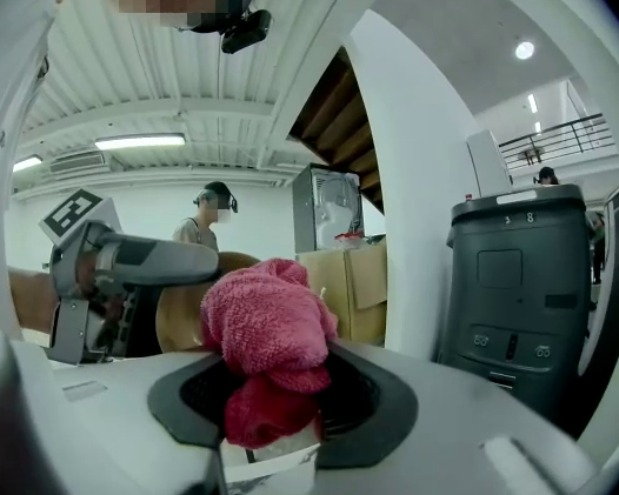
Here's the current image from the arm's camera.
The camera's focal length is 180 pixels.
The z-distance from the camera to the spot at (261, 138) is 2.38 m.
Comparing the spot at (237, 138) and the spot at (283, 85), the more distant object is the spot at (237, 138).
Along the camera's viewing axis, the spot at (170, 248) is 0.11 m out.
